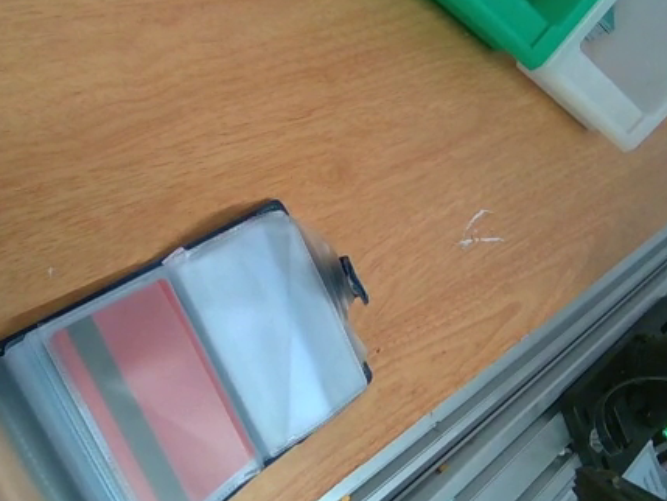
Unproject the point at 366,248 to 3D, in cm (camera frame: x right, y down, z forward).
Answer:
(1.7, -0.1, 33.6)

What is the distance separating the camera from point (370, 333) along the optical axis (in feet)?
1.061

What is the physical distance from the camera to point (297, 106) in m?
0.326

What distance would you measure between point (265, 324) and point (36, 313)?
0.094 metres

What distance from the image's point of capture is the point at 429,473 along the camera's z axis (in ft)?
1.094

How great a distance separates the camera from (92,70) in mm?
257

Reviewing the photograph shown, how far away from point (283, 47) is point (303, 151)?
58 millimetres

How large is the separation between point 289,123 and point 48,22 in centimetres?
12.3

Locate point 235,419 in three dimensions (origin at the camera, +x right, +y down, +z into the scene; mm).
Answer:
(-41, 70, 247)

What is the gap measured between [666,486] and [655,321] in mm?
125

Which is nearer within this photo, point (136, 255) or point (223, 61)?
point (136, 255)

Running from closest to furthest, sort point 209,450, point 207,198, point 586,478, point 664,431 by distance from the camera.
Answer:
point 586,478 < point 209,450 < point 207,198 < point 664,431

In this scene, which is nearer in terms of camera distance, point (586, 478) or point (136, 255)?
point (586, 478)

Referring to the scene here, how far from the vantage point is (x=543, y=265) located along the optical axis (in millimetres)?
439

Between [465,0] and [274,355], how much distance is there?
26.0 cm

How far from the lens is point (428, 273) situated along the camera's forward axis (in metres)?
0.362

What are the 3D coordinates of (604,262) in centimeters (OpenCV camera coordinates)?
(20.9, 1.0, 49.4)

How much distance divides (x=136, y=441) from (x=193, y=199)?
0.361 feet

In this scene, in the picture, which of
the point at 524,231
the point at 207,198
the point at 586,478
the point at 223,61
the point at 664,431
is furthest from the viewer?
the point at 664,431

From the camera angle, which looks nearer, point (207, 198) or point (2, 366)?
point (2, 366)

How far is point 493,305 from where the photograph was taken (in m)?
0.396

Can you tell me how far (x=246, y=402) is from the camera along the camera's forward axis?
25.3 centimetres

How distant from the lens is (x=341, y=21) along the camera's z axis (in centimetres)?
36.3
